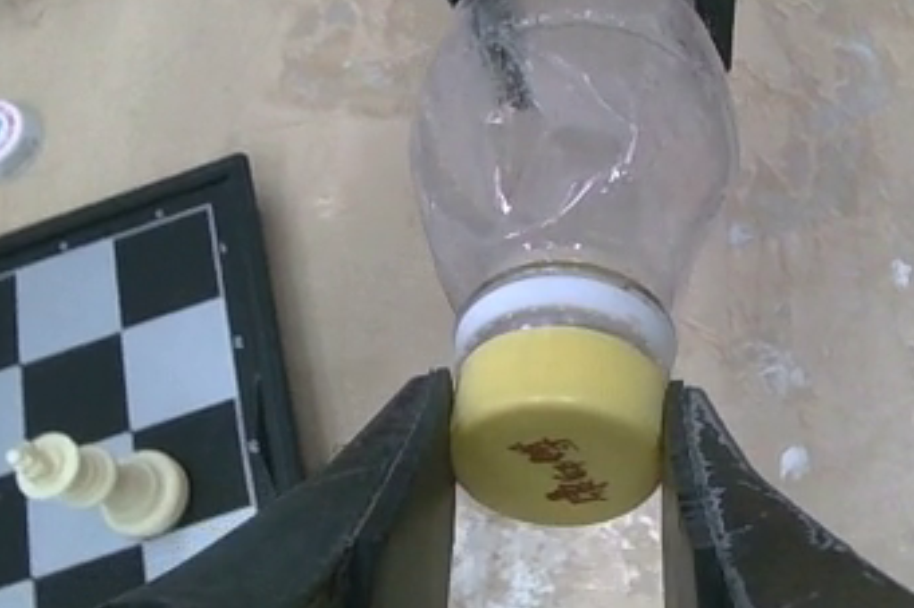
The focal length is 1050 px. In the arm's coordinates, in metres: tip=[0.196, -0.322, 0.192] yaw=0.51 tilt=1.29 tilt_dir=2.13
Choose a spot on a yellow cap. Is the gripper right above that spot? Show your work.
Yellow cap: pixel (558, 403)
Going straight down, the gripper lands at: (557, 408)
Offset right in the image ≈ 0.005 m
Offset up in the image ≈ -0.004 m
Image right, in the arm's axes = (cos(yaw), sin(yaw)) = (cos(0.51), sin(0.51)) = (0.873, 0.488)
Image up, in the arm's axes = (-sin(yaw), cos(yaw)) = (-0.488, 0.873)
Move = offset right · image right + offset up · image up = 0.005 · (0.873, 0.488) + (-0.004) · (-0.488, 0.873) = (0.006, -0.001) m
Target = tip + move = (0.196, -0.322) + (0.006, -0.001) = (0.202, -0.323) m
Length of the move = √(0.006² + (-0.001)²) = 0.006 m
Lined up (within 0.02 m)? 0.006 < 0.02, so yes
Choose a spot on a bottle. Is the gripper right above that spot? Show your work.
Bottle: pixel (577, 121)
Going straight down, the gripper lands at: (557, 408)
Offset right in the image ≈ 0.005 m
Offset up in the image ≈ 0.040 m
Image right, in the arm's axes = (cos(yaw), sin(yaw)) = (cos(0.51), sin(0.51)) = (0.873, 0.488)
Image up, in the arm's axes = (-sin(yaw), cos(yaw)) = (-0.488, 0.873)
Move = offset right · image right + offset up · image up = 0.005 · (0.873, 0.488) + 0.040 · (-0.488, 0.873) = (-0.015, 0.037) m
Target = tip + move = (0.196, -0.322) + (-0.015, 0.037) = (0.181, -0.285) m
Length of the move = √((-0.015)² + 0.037²) = 0.040 m
Lined up (within 0.02 m)? 0.040 ≥ 0.02, so no
